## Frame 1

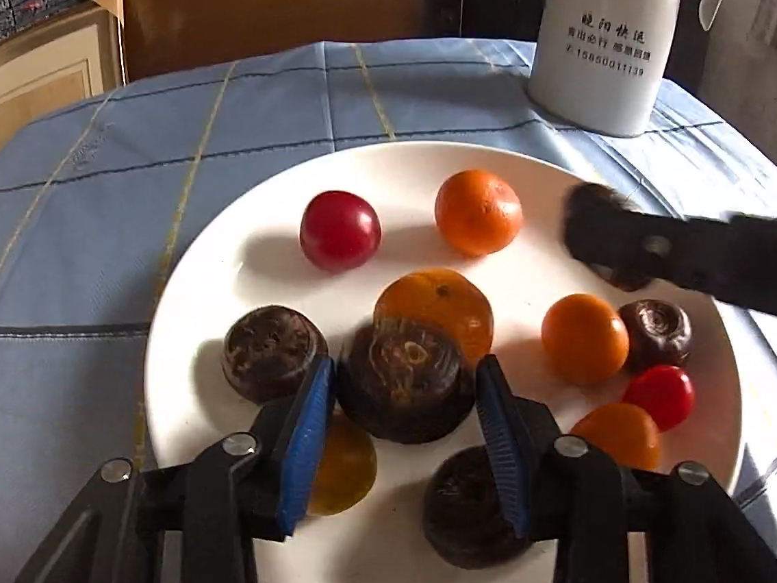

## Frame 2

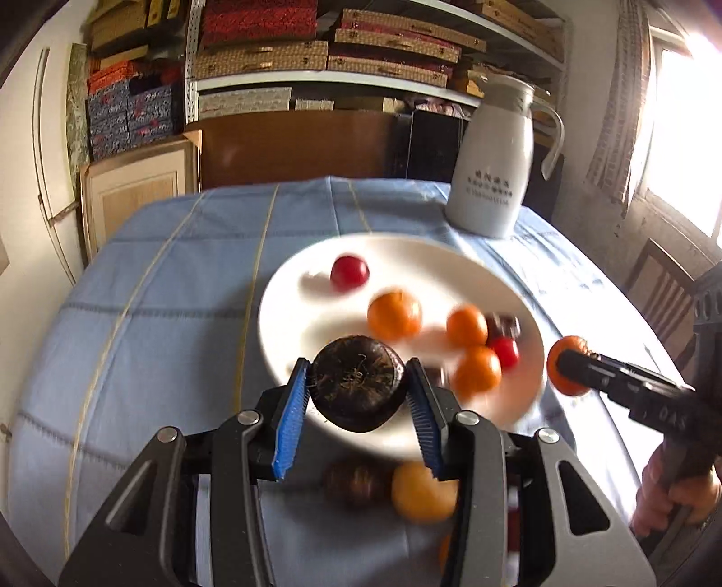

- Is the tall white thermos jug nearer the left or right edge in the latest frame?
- Right.
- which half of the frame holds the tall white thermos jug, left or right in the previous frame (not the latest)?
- Right.
